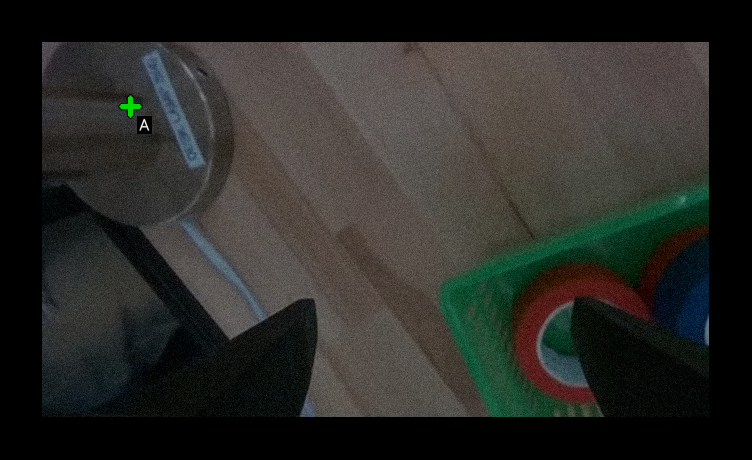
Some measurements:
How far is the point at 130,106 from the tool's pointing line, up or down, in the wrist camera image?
Moving 5 cm up aligns it.
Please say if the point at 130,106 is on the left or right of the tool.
Left, I think.
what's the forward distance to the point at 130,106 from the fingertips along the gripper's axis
Approx. 11 cm.
